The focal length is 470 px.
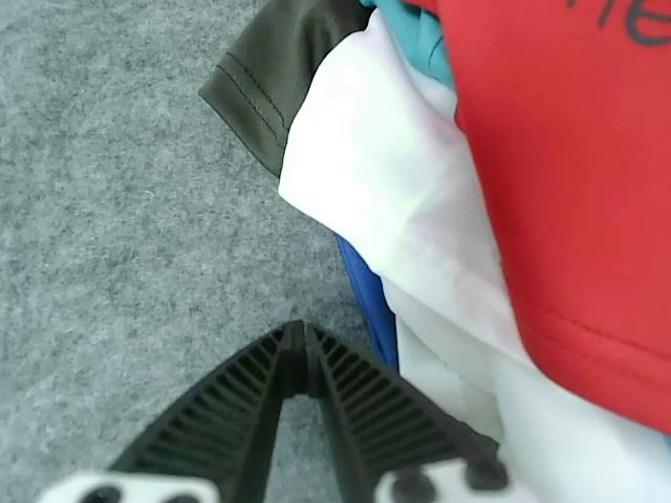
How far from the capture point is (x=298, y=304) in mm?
159

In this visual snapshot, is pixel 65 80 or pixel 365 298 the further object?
pixel 65 80

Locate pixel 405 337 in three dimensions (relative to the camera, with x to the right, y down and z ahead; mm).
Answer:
(20, 24, 134)

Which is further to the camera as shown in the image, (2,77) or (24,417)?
(2,77)

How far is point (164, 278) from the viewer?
0.527ft

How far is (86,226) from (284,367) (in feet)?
0.313

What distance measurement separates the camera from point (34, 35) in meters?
0.187

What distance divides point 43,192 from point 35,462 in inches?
3.54

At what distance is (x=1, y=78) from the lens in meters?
0.181

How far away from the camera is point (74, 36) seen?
18.7 cm

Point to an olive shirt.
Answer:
(278,72)

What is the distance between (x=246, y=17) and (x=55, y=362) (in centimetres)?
14.6

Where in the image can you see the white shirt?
(388, 189)

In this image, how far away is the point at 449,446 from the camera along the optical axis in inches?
3.36

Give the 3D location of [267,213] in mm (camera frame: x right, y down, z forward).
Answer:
(-23, -14, 168)

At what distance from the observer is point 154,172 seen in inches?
6.75

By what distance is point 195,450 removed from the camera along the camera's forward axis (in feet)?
0.280

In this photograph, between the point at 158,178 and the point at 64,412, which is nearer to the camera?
the point at 64,412

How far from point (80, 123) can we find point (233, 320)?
0.312 feet
